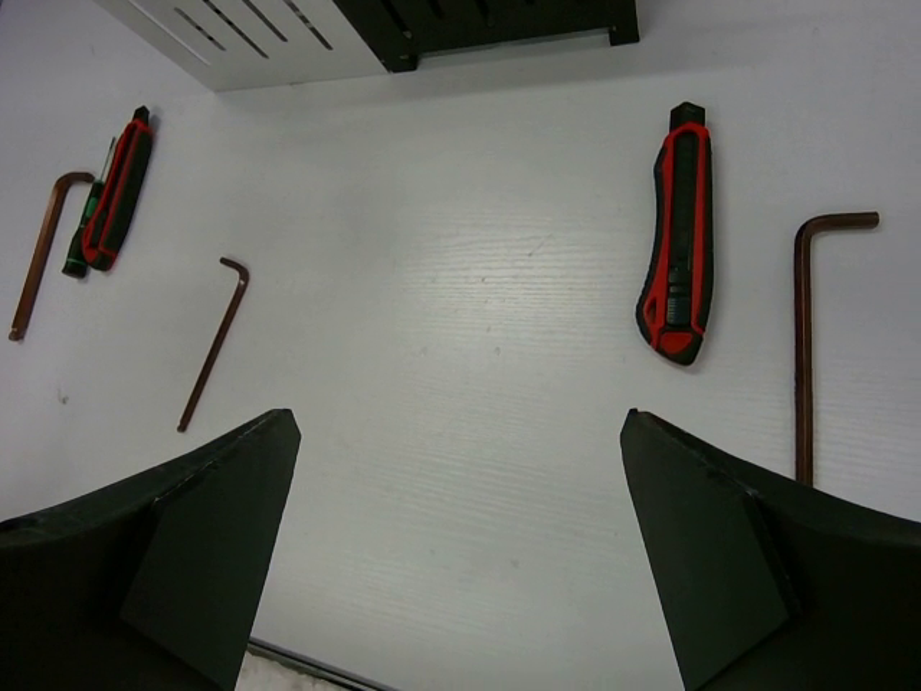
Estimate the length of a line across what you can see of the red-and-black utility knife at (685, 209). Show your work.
Actual size ≈ 15.4 cm
Edge pixels: (667, 357), (699, 107)
Size in pixels = √((699 - 667)² + (357 - 107)²) = 252 px
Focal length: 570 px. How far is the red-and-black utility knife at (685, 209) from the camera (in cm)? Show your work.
Depth = focal length × actual size / size in pixels = 570 × 15.4 / 252 = 34.8 cm
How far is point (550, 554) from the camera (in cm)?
33.5
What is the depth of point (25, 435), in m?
0.53
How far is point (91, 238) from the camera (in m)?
0.52
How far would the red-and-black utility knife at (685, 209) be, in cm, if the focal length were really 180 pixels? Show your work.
Depth = focal length × actual size / size in pixels = 180 × 15.4 / 252 = 11.0 cm
